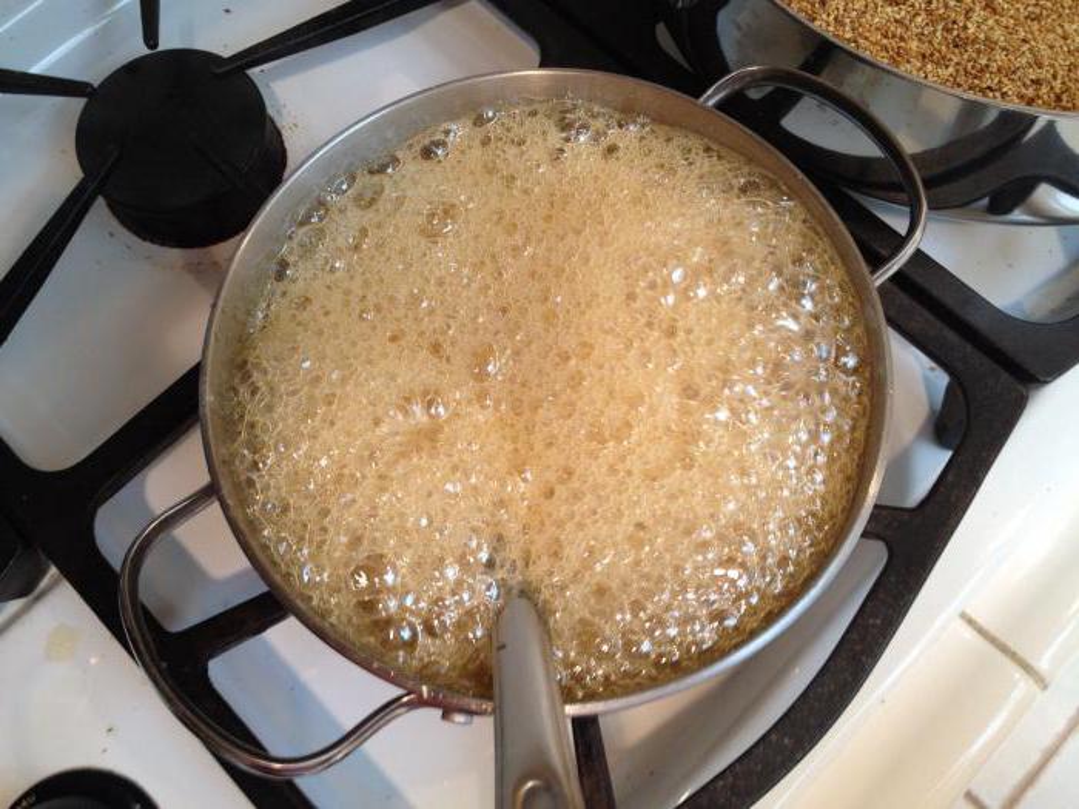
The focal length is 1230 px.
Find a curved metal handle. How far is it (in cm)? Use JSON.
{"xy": [188, 709], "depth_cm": 40.5}
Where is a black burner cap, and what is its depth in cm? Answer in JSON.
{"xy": [181, 147], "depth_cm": 49.9}
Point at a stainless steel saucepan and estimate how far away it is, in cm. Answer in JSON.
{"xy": [392, 136], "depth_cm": 48.3}
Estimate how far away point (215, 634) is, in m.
0.46
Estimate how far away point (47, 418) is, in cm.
50.1
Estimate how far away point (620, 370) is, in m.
0.46
